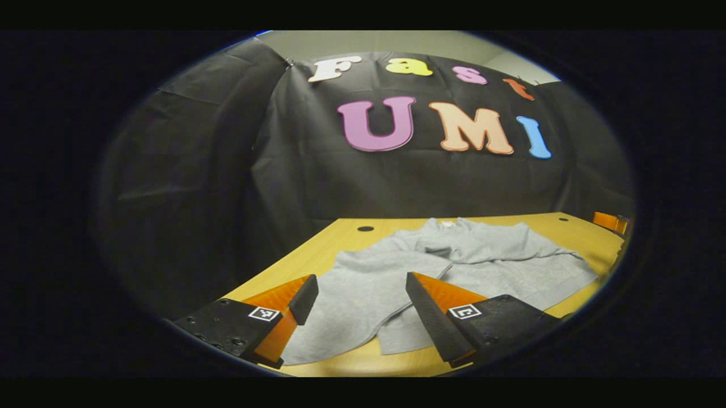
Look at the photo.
Between the spot at pixel (289, 240) and the spot at pixel (422, 300), the lens is nearest to the spot at pixel (422, 300).
Between the spot at pixel (325, 182) and the spot at pixel (436, 292), the lens is nearest to the spot at pixel (436, 292).
Between the spot at pixel (430, 284) and the spot at pixel (468, 160), the lens is nearest to the spot at pixel (430, 284).
A string stretched from the spot at pixel (468, 160) to the black cloth wall located at (317, 175) would measure 0.613 m.
From where the picture was taken, the black cloth wall located at (317, 175) is about 0.706 m away.
The distance between the lens and the spot at pixel (368, 147) is 0.655 m.
The segment joining the spot at pixel (368, 147) and the spot at pixel (289, 240) has a length of 0.574 m.
The distance of the spot at pixel (422, 300) from the spot at pixel (436, 292) is about 0.011 m.
